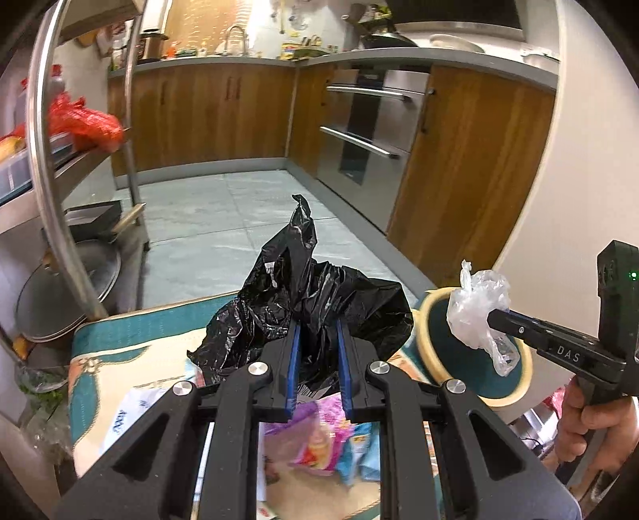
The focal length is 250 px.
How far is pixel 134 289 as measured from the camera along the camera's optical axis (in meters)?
0.508

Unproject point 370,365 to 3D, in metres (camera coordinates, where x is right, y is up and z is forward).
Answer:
(0.018, -0.034, 0.076)

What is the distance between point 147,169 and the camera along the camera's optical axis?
1.194 meters

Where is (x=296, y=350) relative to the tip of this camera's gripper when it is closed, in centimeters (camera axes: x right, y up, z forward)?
(-0.7, 0.2, -4.4)

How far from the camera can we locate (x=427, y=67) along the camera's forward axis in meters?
0.512

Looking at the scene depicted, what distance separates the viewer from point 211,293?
0.681 meters

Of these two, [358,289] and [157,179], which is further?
[157,179]

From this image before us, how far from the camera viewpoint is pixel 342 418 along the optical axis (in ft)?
0.722

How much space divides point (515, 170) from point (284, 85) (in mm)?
1417

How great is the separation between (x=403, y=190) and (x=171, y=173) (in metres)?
1.359

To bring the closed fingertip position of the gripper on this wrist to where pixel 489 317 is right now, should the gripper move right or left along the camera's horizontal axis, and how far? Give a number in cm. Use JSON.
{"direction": "right", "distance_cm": 16.2}

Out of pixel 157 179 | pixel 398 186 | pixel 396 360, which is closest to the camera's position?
pixel 396 360

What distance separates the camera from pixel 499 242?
480 millimetres

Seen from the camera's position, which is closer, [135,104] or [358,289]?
[358,289]

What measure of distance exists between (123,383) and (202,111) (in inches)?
58.03

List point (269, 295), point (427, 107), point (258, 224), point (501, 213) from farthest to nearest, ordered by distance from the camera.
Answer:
point (258, 224) > point (427, 107) > point (501, 213) > point (269, 295)

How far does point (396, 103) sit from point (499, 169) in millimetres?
424

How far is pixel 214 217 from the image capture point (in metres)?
1.022

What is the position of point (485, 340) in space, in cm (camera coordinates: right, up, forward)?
(16.6, -7.6, 19.1)

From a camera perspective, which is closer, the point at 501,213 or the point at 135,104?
the point at 501,213

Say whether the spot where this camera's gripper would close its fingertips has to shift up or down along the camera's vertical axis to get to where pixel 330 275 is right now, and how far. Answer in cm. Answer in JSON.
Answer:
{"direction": "up", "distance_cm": 2.9}

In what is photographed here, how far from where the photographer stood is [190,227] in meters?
0.934

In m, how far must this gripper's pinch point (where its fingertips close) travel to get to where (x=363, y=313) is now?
0.027

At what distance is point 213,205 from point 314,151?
605 mm

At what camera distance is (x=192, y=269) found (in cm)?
74.4

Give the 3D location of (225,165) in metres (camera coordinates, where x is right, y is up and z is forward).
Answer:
(-0.595, 0.635, 1.434)

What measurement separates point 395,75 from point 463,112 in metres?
0.310
